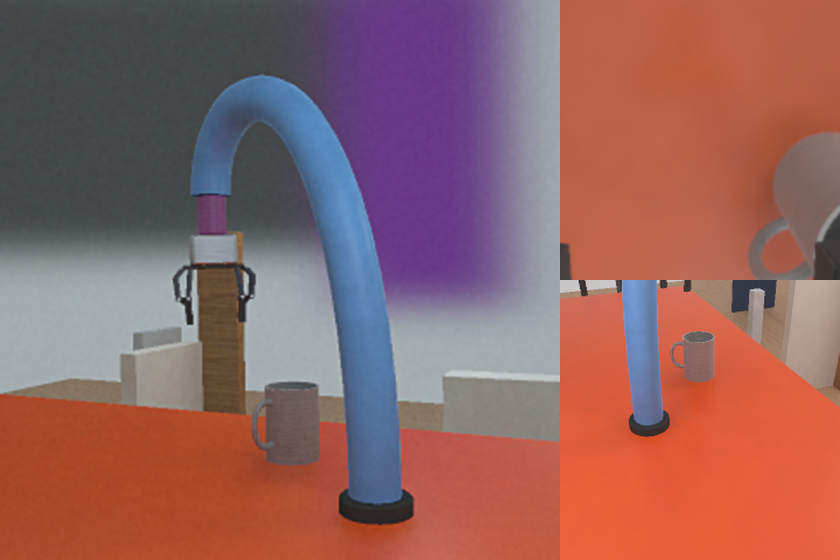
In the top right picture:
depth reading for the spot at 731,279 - 364 millimeters.
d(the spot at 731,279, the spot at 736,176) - 92 millimeters.
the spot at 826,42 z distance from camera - 317 millimeters.
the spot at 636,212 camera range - 346 millimeters.
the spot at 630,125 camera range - 327 millimeters.
